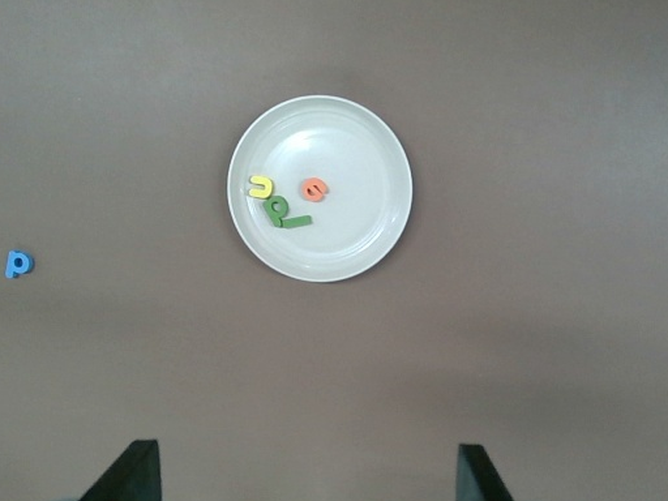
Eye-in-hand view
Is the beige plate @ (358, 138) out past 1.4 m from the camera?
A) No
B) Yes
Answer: A) No
